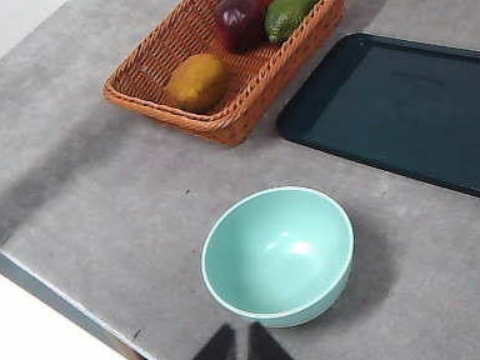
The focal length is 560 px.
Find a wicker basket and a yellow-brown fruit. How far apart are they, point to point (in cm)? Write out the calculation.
Wicker basket: pixel (155, 80), depth ≈ 67.0 cm
Yellow-brown fruit: pixel (198, 83), depth ≈ 59.4 cm
Difference in the image plane ≈ 5.9 cm
Depth difference = 67.0 - 59.4 = 7.6 cm
Distance = √(difference in the image plane² + depth difference²) = √(5.9² + 7.6²) = 9.6 cm
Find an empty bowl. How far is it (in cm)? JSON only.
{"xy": [279, 256], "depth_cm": 48.0}
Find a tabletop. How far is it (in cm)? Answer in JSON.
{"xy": [479, 284], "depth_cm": 42.1}
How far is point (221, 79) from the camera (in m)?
0.605
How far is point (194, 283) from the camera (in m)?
0.504
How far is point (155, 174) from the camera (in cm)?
60.8
